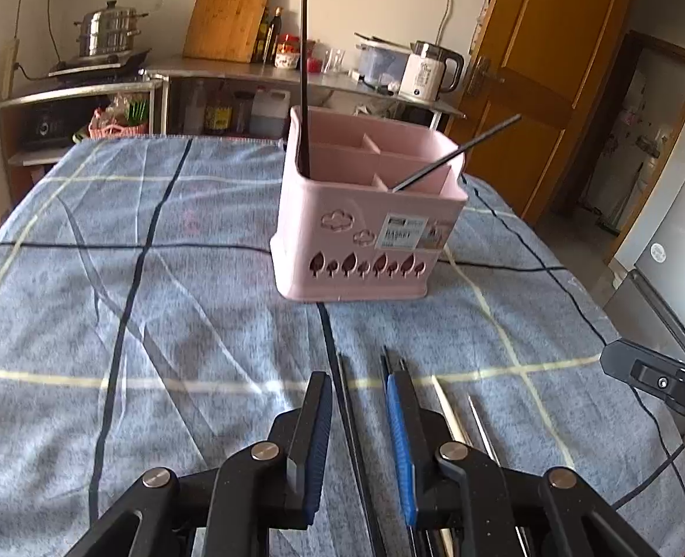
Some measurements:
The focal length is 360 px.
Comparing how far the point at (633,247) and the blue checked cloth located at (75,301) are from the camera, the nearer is the blue checked cloth located at (75,301).
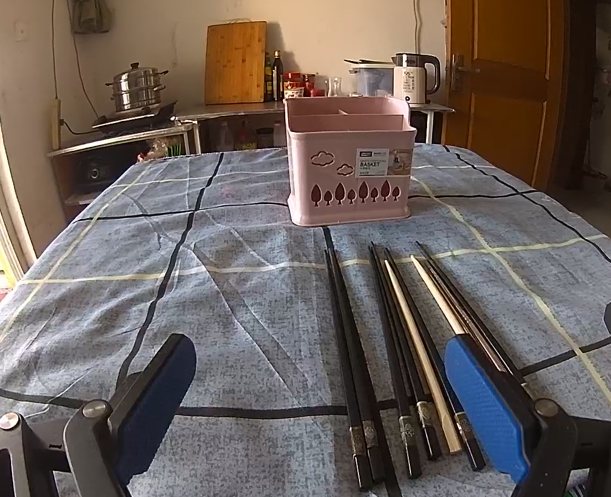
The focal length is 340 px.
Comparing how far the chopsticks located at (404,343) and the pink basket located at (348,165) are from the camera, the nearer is the chopsticks.
